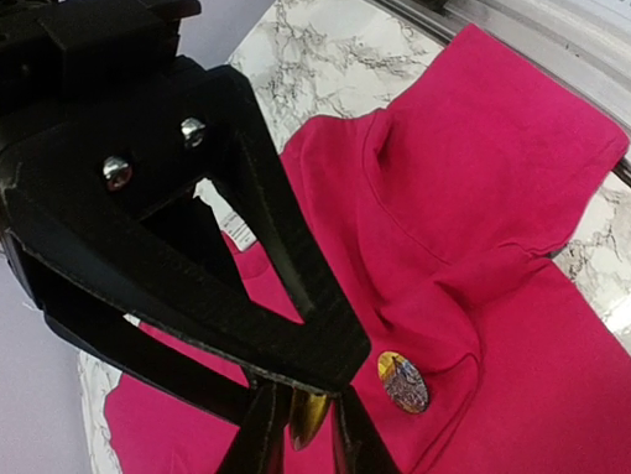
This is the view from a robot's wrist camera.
**Question:** Project the fingertip-to-crimson-pink T-shirt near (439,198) vector onto the approach axis: how long is it?
A: 3.7 inches
B: 7.1 inches
C: 2.0 inches
**Answer:** B

**Question:** Side of the crimson-pink T-shirt with respect to the end effector: left or right?
A: left
B: right
**Answer:** B

